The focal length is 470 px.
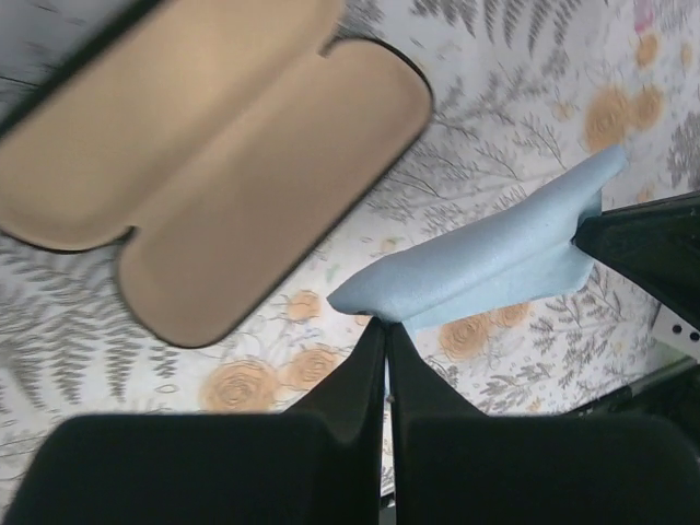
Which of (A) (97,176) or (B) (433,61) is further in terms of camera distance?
(B) (433,61)

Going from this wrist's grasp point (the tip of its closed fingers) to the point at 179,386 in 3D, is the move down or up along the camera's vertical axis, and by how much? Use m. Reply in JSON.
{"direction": "down", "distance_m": 0.042}

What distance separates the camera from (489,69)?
258 millimetres

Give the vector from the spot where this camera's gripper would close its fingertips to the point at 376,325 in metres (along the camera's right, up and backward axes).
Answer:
(-0.004, 0.002, 0.014)

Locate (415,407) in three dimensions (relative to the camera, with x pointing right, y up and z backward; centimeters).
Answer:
(1.1, -2.5, -7.9)

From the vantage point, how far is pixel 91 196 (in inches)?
7.93

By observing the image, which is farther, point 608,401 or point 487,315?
point 608,401

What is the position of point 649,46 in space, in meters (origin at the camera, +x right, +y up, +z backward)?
(0.203, 0.147, -0.300)

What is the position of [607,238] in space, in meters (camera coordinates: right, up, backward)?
(0.107, 0.010, -0.185)

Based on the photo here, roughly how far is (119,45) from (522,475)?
0.705 ft

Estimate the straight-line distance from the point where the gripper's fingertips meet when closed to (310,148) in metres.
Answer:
0.113

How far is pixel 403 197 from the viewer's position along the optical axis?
26.0 cm

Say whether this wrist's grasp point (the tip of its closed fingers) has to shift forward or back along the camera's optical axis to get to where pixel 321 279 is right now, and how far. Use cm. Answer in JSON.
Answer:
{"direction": "forward", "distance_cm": 10.7}

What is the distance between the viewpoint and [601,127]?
0.304 m

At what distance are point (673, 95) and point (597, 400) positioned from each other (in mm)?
257

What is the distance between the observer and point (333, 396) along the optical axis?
0.086 meters

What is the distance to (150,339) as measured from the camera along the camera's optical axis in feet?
0.756

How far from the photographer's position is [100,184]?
7.96 inches

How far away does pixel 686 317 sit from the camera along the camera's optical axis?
0.562ft

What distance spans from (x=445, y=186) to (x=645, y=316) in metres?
0.253

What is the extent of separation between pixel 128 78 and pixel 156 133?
0.023 meters

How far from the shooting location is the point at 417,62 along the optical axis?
0.791 feet

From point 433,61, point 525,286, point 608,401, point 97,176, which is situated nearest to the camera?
point 525,286

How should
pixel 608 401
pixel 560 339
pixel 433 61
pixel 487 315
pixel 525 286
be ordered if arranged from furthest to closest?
pixel 608 401 > pixel 560 339 > pixel 487 315 > pixel 433 61 > pixel 525 286

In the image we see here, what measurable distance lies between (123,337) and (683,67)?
0.400 meters

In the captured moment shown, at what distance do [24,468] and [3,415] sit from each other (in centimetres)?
2.9

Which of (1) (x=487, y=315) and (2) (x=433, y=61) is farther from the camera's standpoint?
(1) (x=487, y=315)
